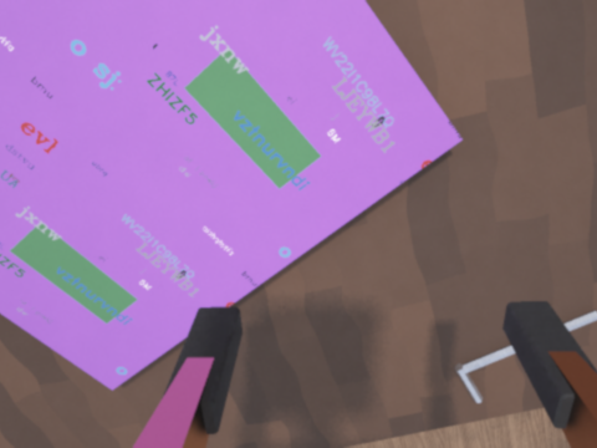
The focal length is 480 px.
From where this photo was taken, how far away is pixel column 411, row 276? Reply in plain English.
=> Pixel column 411, row 276 sits about 197 millimeters away.
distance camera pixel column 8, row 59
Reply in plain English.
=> The depth is 152 millimeters.
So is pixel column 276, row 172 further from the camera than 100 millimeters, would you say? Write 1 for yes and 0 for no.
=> 1
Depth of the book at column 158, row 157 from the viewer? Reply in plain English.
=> I'd say 165 millimeters.
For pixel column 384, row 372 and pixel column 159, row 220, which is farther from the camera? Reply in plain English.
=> Pixel column 384, row 372, it's more distant.
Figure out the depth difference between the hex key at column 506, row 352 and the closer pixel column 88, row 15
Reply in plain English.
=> 65 millimeters, approximately.
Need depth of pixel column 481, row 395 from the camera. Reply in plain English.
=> The camera is 228 millimeters from pixel column 481, row 395.
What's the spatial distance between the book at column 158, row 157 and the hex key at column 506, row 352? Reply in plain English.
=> Around 169 millimeters.
